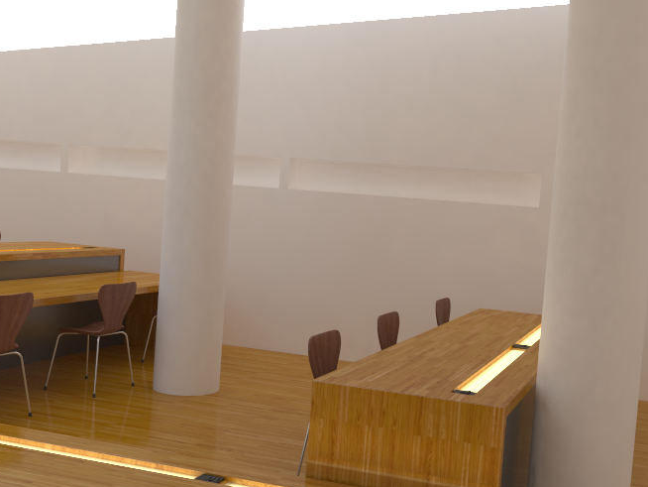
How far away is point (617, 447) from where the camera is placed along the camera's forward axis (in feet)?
11.4

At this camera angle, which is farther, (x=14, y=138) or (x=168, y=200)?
(x=14, y=138)

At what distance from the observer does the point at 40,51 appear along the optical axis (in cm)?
836

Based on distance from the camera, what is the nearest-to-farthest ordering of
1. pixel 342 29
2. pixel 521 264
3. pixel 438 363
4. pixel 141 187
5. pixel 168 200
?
1. pixel 438 363
2. pixel 168 200
3. pixel 521 264
4. pixel 342 29
5. pixel 141 187

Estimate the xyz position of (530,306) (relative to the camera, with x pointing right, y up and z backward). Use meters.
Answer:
(1.60, -0.49, -6.70)

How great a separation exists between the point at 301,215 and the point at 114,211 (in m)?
1.82

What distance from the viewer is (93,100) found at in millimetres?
8152

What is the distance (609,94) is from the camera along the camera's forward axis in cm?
339

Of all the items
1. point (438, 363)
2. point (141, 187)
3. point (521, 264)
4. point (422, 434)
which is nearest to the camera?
point (422, 434)

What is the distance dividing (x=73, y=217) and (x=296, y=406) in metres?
3.62

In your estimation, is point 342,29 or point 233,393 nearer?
point 233,393

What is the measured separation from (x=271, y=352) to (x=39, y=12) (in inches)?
155

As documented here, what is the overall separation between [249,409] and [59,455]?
6.53ft

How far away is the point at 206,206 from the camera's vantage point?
565cm

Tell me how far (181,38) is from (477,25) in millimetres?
2437

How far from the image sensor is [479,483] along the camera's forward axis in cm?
319

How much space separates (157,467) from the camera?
3501mm

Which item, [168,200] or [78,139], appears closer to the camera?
[168,200]

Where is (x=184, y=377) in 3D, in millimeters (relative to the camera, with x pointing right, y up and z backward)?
(-882, -853, -5685)

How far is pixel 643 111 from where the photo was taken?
3.39m

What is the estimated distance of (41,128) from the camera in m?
8.37

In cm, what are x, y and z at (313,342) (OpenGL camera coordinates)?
(-5, -45, -398)

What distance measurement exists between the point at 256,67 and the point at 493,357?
4140 millimetres
